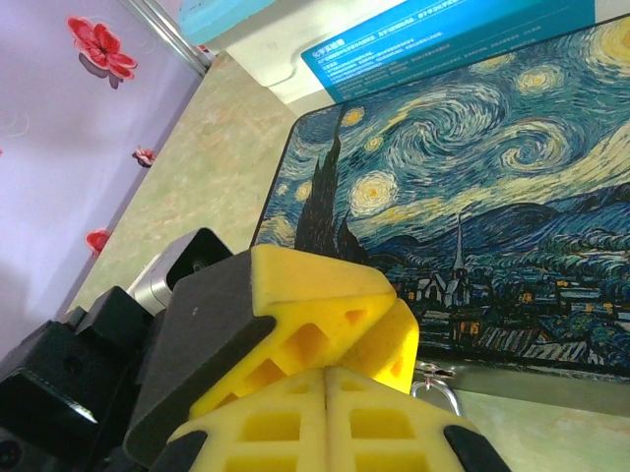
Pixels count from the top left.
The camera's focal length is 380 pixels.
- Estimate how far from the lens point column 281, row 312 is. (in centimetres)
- 8.3 cm.
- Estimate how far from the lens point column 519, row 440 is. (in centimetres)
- 19.8 cm.
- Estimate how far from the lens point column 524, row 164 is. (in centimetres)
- 17.7 cm.
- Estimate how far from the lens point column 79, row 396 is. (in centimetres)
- 9.7 cm.
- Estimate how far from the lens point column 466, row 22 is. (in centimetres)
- 24.9 cm.
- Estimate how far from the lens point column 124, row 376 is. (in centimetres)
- 11.1 cm.
